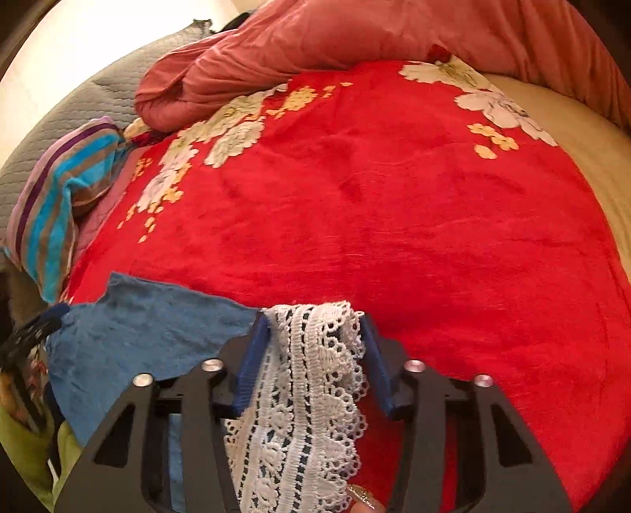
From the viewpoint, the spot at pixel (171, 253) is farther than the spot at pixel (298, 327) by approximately 5 inches.
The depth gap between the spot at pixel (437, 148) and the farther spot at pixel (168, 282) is 2 inches.
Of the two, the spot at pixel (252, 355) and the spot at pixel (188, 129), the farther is the spot at pixel (188, 129).
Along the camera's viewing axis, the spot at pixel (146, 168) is 21 inches out.
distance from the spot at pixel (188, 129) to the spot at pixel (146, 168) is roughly 7 inches
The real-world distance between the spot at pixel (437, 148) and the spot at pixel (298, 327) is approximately 6 inches.
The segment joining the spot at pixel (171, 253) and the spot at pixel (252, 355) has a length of 8 inches.
